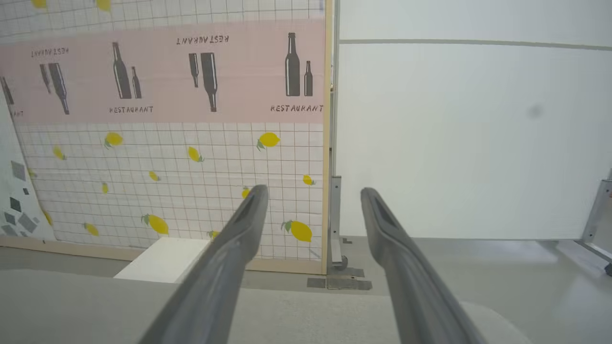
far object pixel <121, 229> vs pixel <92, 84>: Pixel <121, 229>
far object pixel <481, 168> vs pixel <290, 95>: Pixel <481, 168>
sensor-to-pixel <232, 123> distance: 0.771 m
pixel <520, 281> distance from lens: 0.867 m
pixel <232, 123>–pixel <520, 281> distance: 1.207 m
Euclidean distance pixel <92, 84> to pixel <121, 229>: 0.565 m
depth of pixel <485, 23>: 0.768 m
